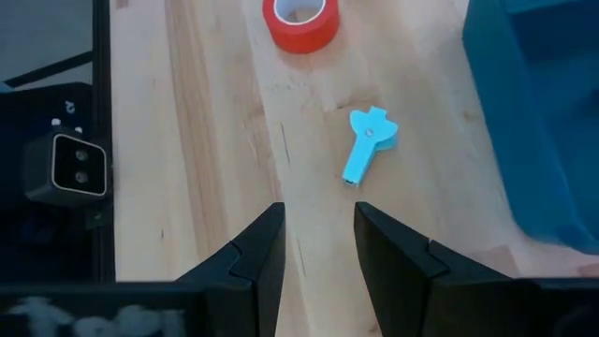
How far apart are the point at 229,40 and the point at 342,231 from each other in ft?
0.647

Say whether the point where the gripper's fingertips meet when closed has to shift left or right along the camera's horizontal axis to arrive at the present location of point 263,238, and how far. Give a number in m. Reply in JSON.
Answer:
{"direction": "left", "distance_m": 0.020}

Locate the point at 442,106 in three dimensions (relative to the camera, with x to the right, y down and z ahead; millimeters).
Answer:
(104, -45, 221)

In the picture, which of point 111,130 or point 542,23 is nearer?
point 542,23

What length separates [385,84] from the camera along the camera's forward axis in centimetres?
23.5

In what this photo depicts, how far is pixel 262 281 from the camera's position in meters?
0.066

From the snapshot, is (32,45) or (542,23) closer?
(542,23)

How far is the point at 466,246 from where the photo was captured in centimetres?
19.4

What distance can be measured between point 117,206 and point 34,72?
0.188 meters

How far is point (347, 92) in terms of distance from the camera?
0.240 m

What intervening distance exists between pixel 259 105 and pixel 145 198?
0.399ft

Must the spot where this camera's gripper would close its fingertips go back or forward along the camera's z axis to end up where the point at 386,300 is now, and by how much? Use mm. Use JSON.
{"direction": "back", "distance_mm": 21}

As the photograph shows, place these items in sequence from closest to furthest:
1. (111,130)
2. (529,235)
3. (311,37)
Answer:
(529,235) → (311,37) → (111,130)

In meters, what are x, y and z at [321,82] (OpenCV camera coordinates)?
(0.018, -0.069, 0.247)

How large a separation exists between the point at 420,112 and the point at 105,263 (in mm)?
271

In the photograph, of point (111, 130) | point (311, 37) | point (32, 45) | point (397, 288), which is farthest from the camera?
point (32, 45)

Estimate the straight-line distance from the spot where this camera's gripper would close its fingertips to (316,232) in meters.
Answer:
0.109

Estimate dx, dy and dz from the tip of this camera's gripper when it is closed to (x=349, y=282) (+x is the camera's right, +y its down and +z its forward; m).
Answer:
(0.023, 0.058, 0.093)

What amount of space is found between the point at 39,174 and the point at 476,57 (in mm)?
314

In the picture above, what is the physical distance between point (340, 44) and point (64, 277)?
29.5 centimetres

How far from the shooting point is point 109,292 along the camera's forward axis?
35mm

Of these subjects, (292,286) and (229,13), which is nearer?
(292,286)

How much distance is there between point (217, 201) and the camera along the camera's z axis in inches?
9.30

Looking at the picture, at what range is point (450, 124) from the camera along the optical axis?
8.53 inches

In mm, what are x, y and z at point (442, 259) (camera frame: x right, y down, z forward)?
(32, 21, 68)

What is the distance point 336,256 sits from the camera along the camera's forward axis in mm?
208

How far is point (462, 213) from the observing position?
7.85 inches
